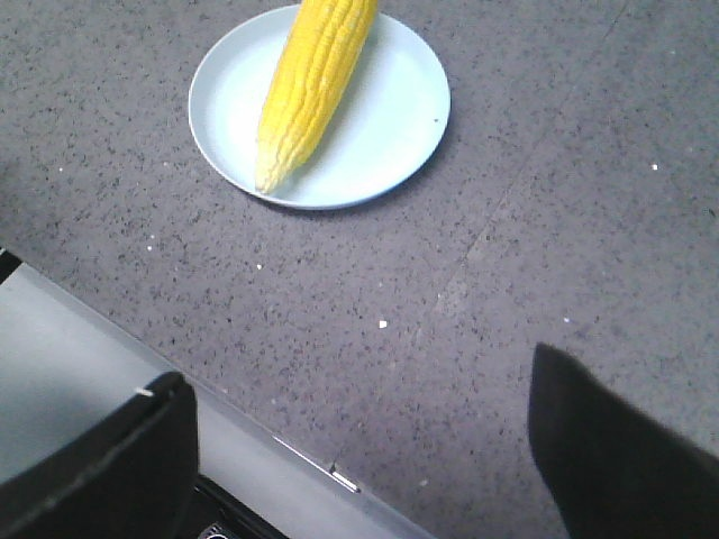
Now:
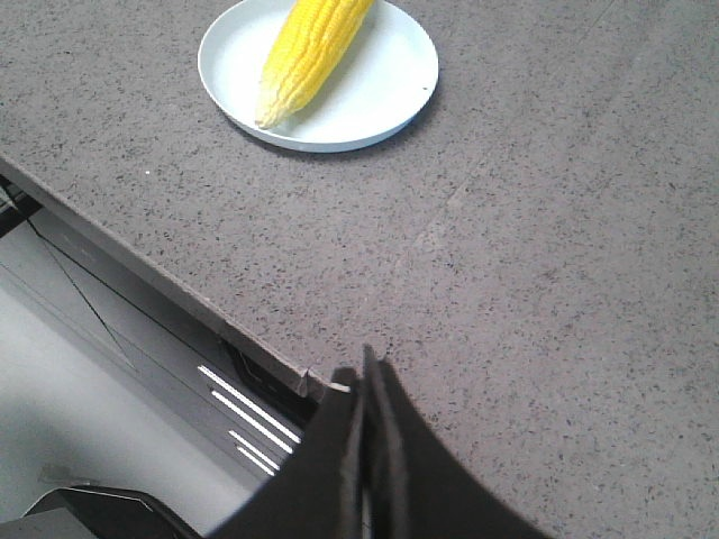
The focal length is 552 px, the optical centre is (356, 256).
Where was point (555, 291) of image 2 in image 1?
[588, 352]
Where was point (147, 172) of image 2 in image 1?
[149, 247]
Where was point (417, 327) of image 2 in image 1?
[443, 406]
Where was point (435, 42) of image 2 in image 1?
[443, 57]
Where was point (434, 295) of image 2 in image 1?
[459, 368]
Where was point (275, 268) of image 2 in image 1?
[291, 350]
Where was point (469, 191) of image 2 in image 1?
[490, 239]
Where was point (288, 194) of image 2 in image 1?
[297, 261]
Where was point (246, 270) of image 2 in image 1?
[261, 353]
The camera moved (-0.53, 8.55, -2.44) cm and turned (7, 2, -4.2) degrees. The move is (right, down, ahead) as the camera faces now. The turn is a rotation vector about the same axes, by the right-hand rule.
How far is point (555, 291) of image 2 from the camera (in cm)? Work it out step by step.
In image 1: (588, 352)
Lens distortion: small
Without the rotation = (588, 352) rotated by (-7, -2, 4.2) degrees = (562, 438)
Disparity in y = 438 - 291 = 147 px
Pixels from centre = 438 - 256 = 182 px
Depth = (focal length * move down - pixels from centre * move ahead) / disparity = (552 * 8.55 - 182 * (-2.44)) / 147 = (4719.6 - (-444.08)) / 147 = 5163.68 / 147 = 35.1 cm
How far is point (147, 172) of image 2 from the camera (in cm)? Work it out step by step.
In image 1: (149, 247)
Lens distortion: small
Without the rotation = (149, 247) rotated by (-7, -2, 4.2) degrees = (125, 299)
Disparity in y = 299 - 172 = 127 px
Pixels from centre = 299 - 256 = 43 px
Depth = (focal length * move down - pixels from centre * move ahead) / disparity = (552 * 8.55 - 43 * (-2.44)) / 127 = (4719.6 - (-104.92)) / 127 = 4824.52 / 127 = 38.0 cm
